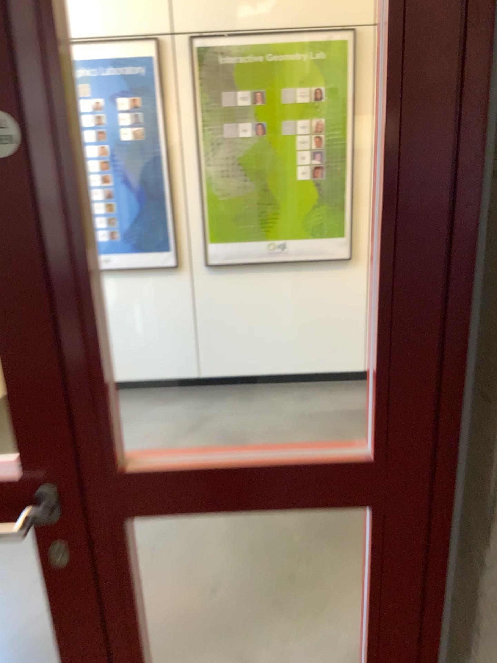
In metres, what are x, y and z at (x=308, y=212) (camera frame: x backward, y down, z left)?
(-3.37, -0.67, -0.37)

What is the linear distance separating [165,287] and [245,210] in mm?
707

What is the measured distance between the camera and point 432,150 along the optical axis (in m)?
0.73

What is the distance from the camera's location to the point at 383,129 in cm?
73

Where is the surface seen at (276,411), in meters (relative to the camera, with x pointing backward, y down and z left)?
(-3.43, 0.54, -0.18)

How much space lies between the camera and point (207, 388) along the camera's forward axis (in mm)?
3730

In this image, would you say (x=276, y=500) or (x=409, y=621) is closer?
(x=276, y=500)

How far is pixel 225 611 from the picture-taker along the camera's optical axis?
198 cm

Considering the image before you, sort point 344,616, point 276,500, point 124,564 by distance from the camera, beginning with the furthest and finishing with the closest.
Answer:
point 344,616
point 124,564
point 276,500

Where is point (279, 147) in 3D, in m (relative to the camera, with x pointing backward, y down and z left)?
(-3.28, -1.03, -0.19)

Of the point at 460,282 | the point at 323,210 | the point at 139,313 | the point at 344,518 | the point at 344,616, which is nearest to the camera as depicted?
the point at 460,282

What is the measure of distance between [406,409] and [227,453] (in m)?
0.29

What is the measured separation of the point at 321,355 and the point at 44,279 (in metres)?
3.04

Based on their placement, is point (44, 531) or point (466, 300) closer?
point (466, 300)

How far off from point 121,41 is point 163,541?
2.60 meters

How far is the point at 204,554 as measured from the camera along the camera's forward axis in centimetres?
225

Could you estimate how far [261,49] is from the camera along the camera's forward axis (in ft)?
10.1

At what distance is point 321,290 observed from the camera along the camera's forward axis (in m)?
3.56

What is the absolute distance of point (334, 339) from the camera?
12.1ft

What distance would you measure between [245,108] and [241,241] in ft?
2.46

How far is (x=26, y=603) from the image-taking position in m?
2.01

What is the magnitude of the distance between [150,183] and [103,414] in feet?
8.89

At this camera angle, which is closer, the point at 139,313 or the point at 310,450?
the point at 310,450
